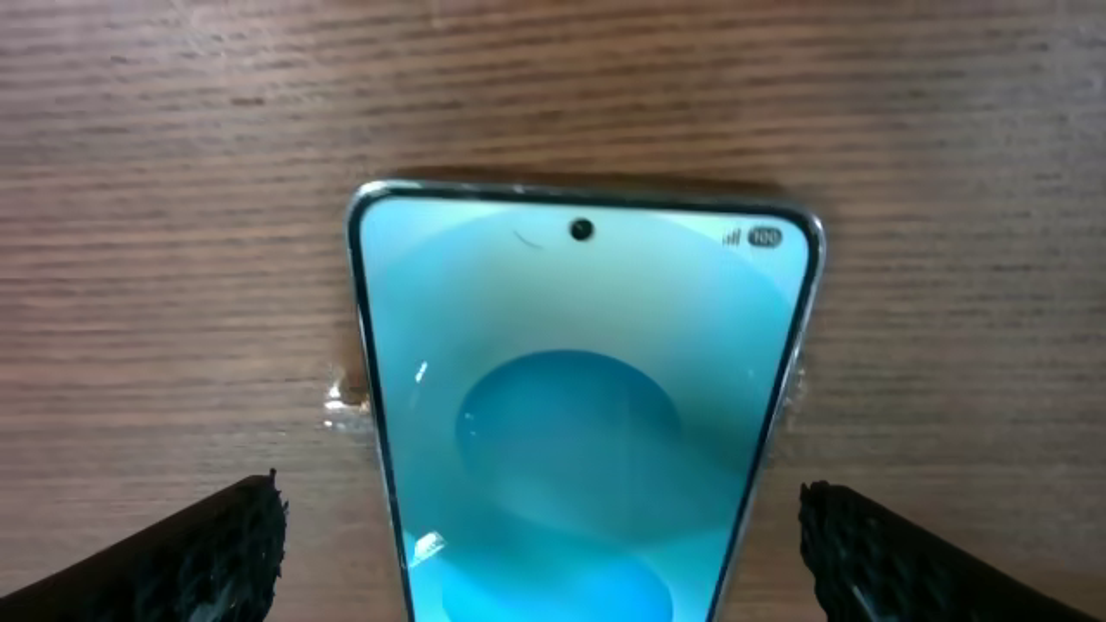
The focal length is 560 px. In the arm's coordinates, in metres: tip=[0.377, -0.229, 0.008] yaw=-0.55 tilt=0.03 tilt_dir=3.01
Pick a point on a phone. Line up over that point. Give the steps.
Phone: pixel (579, 415)
Spot straight below the gripper: (550, 468)
Error right in the picture ≈ 0.004 m
Error up in the picture ≈ 0.012 m
Picture right, in the arm's axes = (cos(yaw), sin(yaw)) = (cos(-0.55), sin(-0.55)) = (0.853, -0.523)
Picture up, in the arm's axes = (-sin(yaw), cos(yaw)) = (0.523, 0.853)
Move = error right × picture right + error up × picture up = 0.004 × (0.853, -0.523) + 0.012 × (0.523, 0.853) = (0.010, 0.008) m
Target = tip + move = (0.377, -0.229) + (0.010, 0.008) = (0.387, -0.221) m
Distance to move = √(0.010² + 0.008²) = 0.013 m
Lined up to begin with (within 0.02 m)? 0.013 < 0.02, so yes
